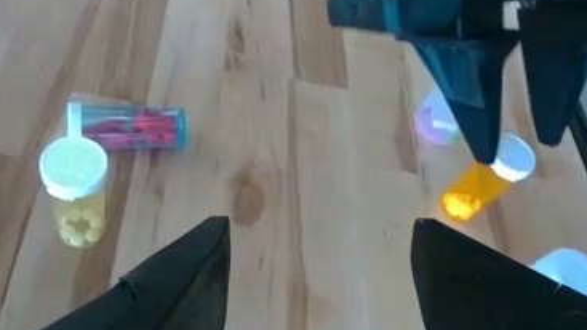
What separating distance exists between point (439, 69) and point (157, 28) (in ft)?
0.669

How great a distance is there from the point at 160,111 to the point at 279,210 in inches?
3.46

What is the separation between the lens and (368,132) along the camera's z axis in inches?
13.85

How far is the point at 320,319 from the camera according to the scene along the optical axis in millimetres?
272

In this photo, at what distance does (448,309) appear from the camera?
0.090 metres

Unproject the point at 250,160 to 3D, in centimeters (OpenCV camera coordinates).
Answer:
(-2.6, -0.3, 31.3)

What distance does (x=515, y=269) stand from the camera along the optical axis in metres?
0.082

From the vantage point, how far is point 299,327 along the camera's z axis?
26.7cm

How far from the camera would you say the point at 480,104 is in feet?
0.758

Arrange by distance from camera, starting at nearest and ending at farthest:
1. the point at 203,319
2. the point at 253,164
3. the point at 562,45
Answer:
the point at 203,319 < the point at 562,45 < the point at 253,164

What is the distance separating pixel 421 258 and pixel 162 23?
0.303 meters

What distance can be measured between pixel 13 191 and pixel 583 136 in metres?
0.401

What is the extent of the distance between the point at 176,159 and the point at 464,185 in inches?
6.86

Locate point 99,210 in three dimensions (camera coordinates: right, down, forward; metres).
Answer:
(-0.092, 0.022, 0.245)

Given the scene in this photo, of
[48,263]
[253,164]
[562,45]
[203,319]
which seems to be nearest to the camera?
[203,319]

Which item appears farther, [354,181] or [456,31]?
[354,181]

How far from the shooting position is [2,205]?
25.8cm

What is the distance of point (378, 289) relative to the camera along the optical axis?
0.955 ft

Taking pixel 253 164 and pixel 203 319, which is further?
pixel 253 164

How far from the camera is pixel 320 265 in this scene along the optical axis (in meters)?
0.289

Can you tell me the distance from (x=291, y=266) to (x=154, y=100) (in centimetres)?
13.3

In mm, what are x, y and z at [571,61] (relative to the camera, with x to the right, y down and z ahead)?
(117, -44, 218)
